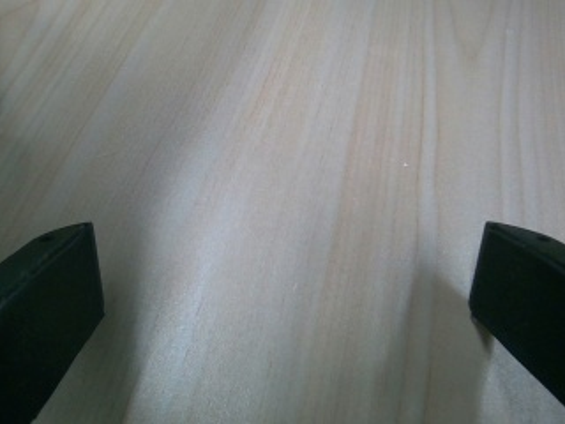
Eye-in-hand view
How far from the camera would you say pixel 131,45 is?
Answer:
Approximately 13.4 centimetres.
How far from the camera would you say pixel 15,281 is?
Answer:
Approximately 5.7 centimetres.
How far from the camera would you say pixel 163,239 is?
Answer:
Approximately 10.1 centimetres.
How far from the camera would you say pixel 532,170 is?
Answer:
Approximately 12.2 centimetres.
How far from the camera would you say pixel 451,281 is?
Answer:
Approximately 10.3 centimetres.
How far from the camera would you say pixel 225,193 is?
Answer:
Approximately 10.9 centimetres.
